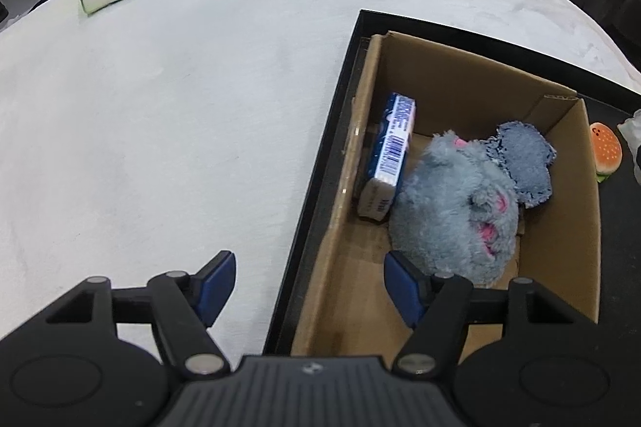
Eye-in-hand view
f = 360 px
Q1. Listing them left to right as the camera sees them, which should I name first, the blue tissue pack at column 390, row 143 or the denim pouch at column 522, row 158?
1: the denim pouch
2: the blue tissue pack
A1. 2

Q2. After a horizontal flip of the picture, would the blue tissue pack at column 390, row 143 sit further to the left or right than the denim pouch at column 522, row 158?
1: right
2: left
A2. 1

